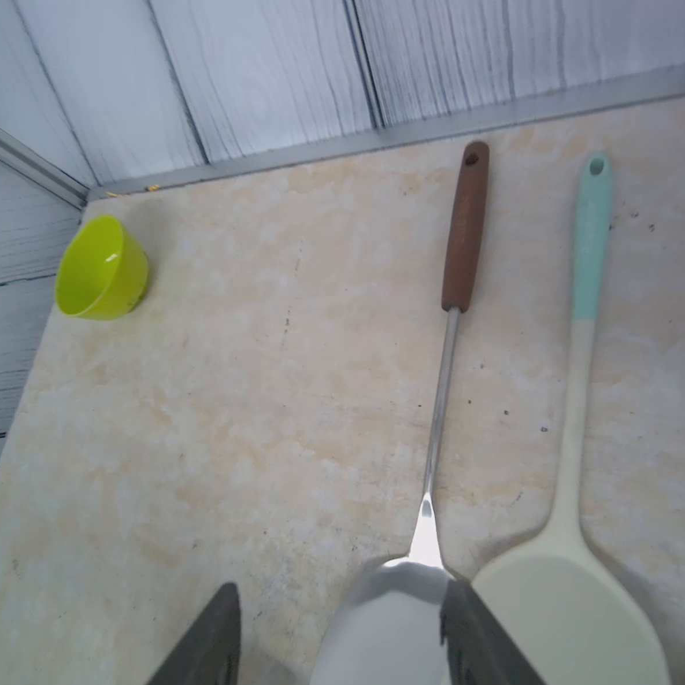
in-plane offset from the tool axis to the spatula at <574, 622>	5 inches right; 4 inches down.
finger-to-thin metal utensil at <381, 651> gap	7 inches.
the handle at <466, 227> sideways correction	3 inches right.
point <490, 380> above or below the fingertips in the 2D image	Above.
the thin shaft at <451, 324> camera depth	11 inches.
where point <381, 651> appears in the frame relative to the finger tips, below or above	Below.
